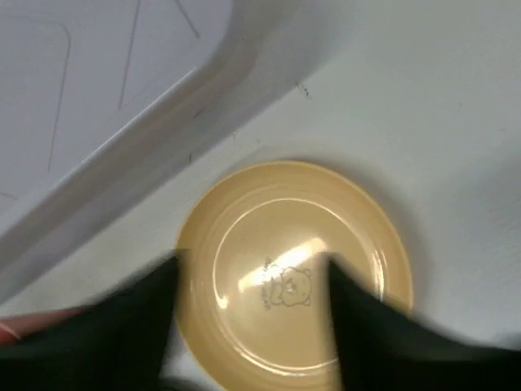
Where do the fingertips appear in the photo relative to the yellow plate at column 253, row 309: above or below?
In the photo, the fingertips are above the yellow plate at column 253, row 309.
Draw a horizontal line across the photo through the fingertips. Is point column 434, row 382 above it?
No.
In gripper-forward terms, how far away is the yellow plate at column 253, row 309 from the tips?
About 88 millimetres along the axis.
